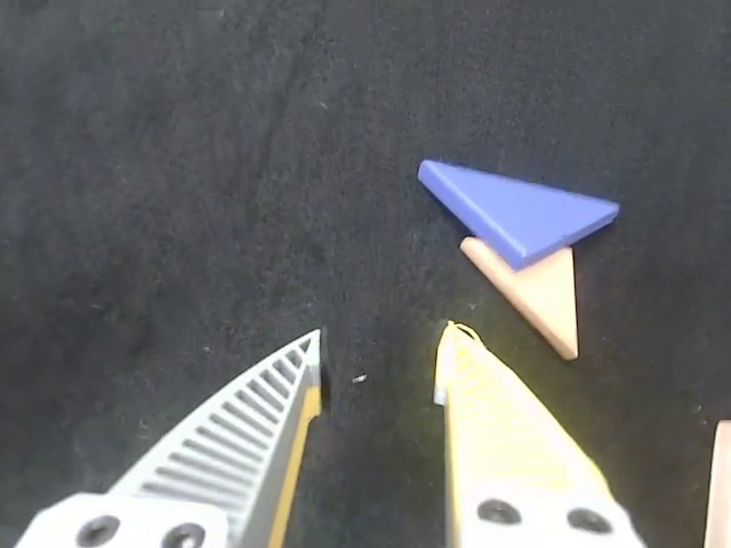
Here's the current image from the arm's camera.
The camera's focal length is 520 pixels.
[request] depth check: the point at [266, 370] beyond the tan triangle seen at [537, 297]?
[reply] no
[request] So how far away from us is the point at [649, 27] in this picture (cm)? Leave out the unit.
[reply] 19.5
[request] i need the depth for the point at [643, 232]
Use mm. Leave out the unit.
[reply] 175
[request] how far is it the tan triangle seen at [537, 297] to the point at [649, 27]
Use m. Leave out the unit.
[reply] 0.117
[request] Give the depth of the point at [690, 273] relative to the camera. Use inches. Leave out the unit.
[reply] 6.8
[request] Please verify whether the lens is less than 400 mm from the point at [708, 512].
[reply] yes
